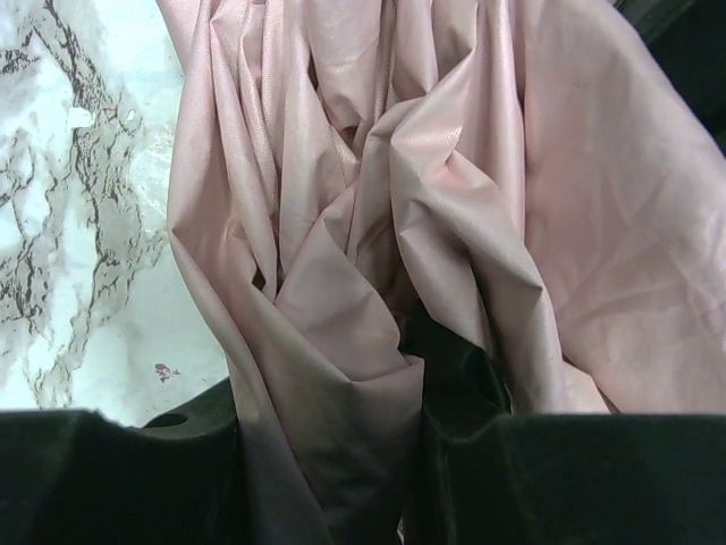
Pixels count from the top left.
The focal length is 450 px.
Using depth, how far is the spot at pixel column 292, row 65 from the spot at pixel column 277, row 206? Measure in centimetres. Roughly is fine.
4
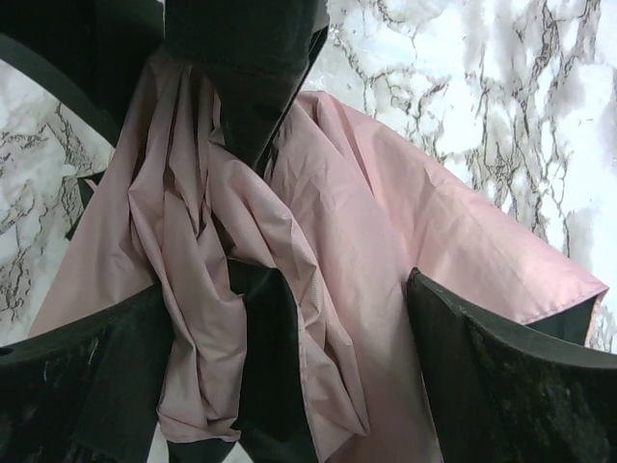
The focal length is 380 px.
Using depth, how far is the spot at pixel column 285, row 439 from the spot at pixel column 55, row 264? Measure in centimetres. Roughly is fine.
13
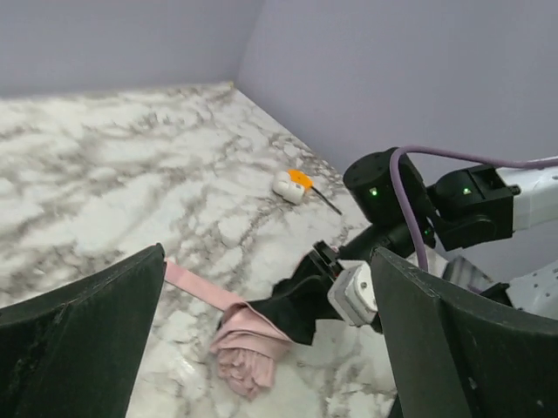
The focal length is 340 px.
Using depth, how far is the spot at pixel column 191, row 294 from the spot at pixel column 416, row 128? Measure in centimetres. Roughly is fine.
59
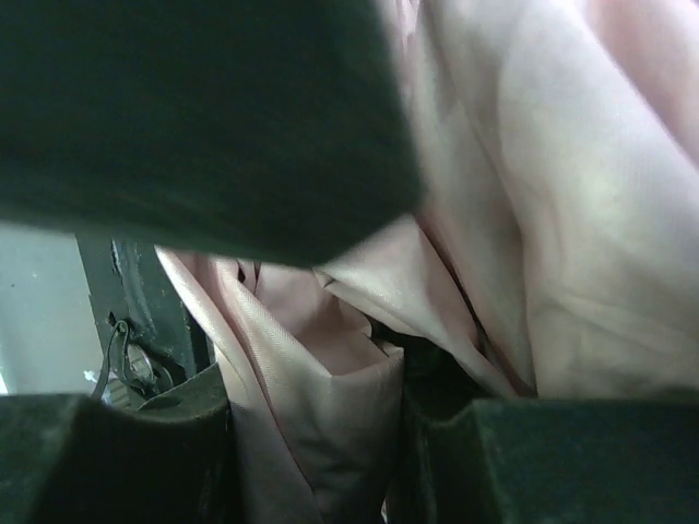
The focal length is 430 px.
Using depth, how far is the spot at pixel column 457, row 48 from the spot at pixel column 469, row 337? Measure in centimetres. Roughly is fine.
5
